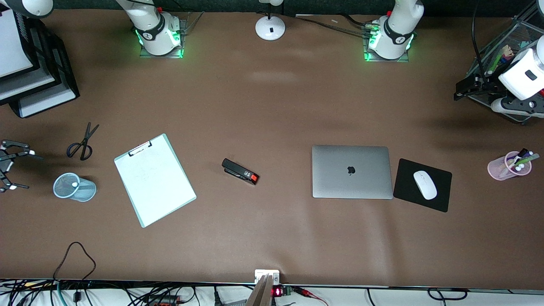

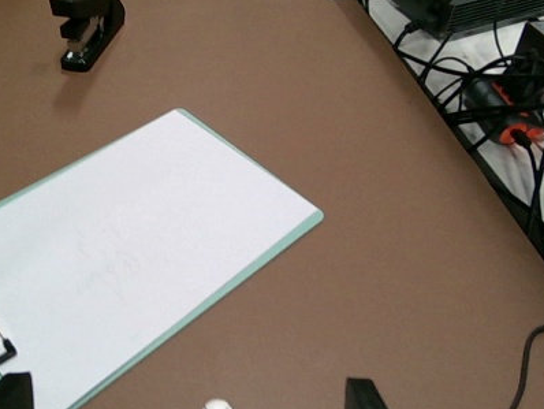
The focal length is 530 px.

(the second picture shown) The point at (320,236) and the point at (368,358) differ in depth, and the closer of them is the point at (368,358).
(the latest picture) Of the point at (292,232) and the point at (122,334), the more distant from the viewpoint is the point at (292,232).
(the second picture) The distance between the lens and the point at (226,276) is 44.9 cm.
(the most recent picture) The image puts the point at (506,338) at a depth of 43.1 cm.
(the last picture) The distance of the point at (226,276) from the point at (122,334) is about 9.7 cm.
